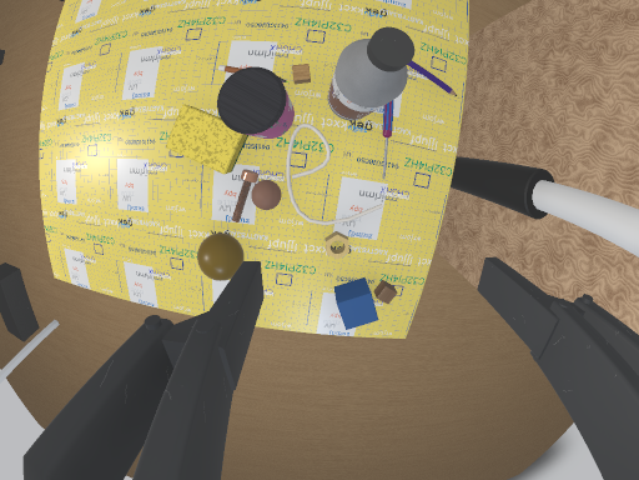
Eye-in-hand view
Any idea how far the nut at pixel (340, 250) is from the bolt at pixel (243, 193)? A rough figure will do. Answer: roughly 6in
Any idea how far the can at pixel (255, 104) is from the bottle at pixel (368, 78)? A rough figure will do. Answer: roughly 4in
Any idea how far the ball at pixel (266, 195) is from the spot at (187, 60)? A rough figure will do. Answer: roughly 9in
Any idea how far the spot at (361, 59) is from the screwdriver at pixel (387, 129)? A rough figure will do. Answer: roughly 7in
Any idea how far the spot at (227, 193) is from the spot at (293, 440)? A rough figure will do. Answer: roughly 76in
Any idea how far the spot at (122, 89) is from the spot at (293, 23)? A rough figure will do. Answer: roughly 11in
